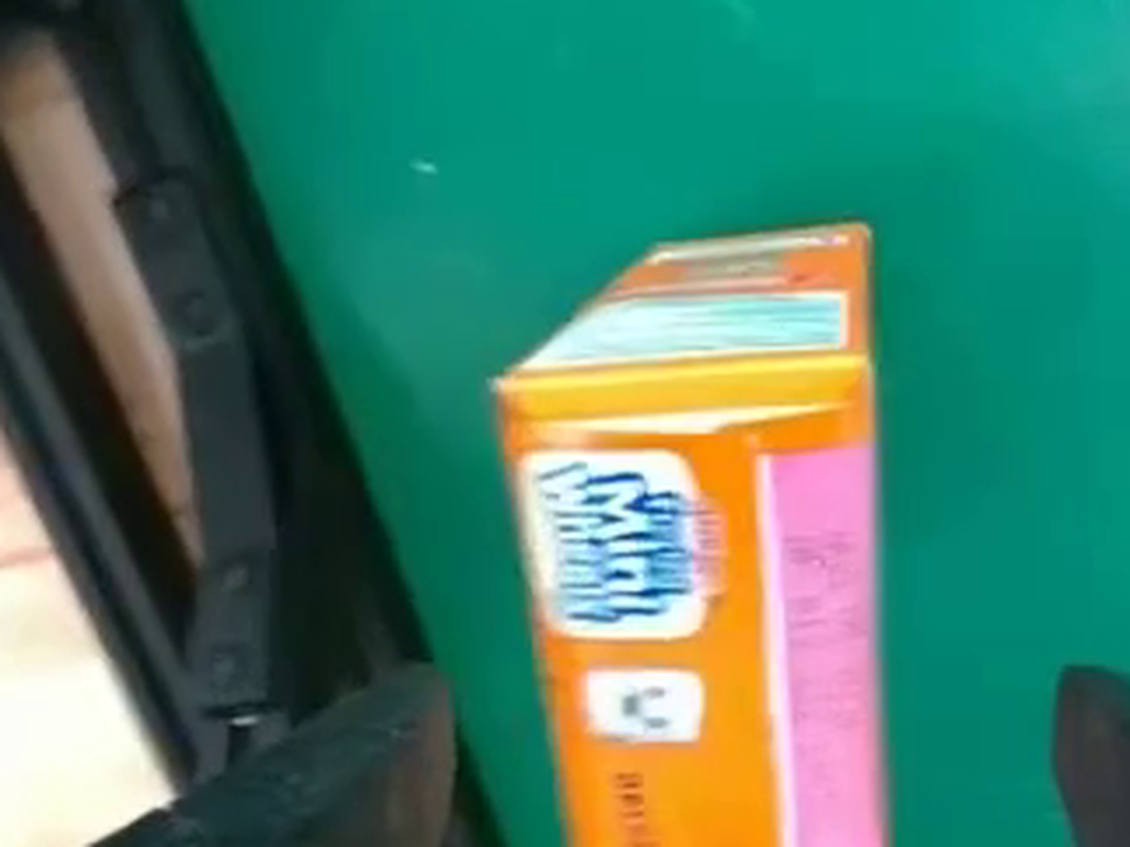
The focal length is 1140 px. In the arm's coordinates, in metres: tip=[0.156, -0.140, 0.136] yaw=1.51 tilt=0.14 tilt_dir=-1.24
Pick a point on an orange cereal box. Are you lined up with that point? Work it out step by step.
Orange cereal box: pixel (697, 575)
Where the gripper would land: (766, 633)
Gap right in the image ≈ -0.008 m
Gap up in the image ≈ 0.007 m
Image right, in the arm's axes = (cos(yaw), sin(yaw)) = (cos(1.51), sin(1.51)) = (0.061, 0.998)
Image up, in the arm's axes = (-sin(yaw), cos(yaw)) = (-0.998, 0.061)
Move = gap right × image right + gap up × image up = -0.008 × (0.061, 0.998) + 0.007 × (-0.998, 0.061) = (-0.007, -0.008) m
Target = tip + move = (0.156, -0.140) + (-0.007, -0.008) = (0.149, -0.148) m
Length of the move = √((-0.007)² + (-0.008)²) = 0.011 m
Lined up (within 0.02 m)? 0.011 < 0.02, so yes
